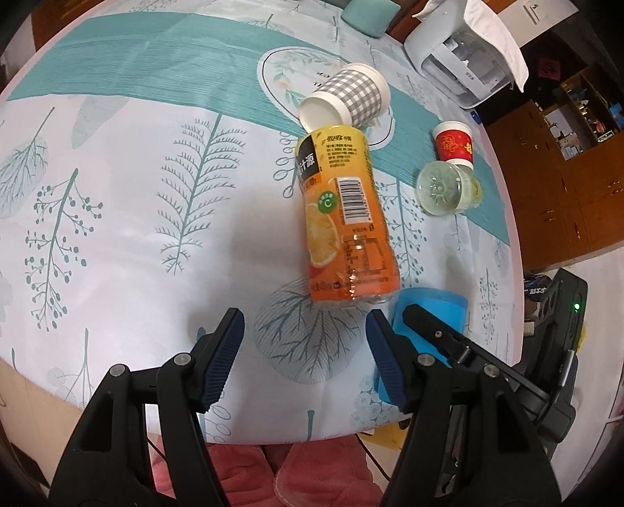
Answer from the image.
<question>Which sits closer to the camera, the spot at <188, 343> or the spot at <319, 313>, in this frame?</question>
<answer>the spot at <188, 343></answer>
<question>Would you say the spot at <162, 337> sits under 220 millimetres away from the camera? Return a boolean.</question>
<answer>true</answer>
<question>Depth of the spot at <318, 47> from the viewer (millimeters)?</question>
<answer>about 307 millimetres</answer>
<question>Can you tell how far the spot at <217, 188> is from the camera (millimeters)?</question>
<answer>about 179 millimetres</answer>
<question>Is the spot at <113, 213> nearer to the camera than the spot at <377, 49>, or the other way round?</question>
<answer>the spot at <113, 213></answer>
